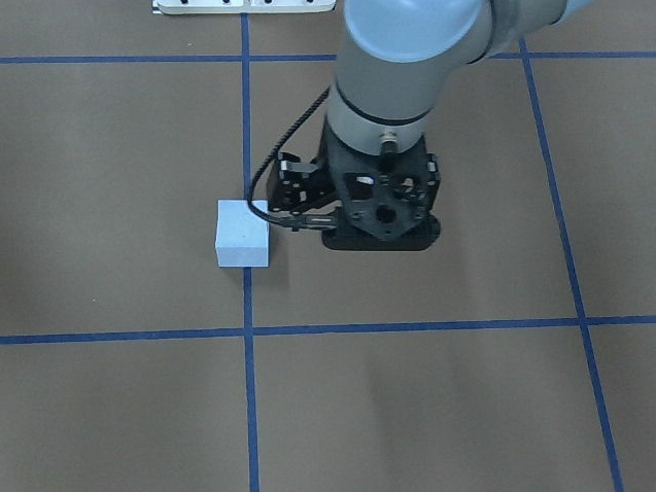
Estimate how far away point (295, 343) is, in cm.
83.4
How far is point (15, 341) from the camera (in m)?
0.82
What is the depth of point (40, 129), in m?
0.93
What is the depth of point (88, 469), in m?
0.76
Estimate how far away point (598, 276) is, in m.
0.88
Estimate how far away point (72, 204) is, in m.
0.89
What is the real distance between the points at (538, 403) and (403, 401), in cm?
15.5
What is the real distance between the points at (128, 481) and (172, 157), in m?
0.40
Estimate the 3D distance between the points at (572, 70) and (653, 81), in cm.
11.7
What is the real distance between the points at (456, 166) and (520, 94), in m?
0.16
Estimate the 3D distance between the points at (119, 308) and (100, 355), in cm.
6.1
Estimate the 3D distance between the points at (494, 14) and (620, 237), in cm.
57.6
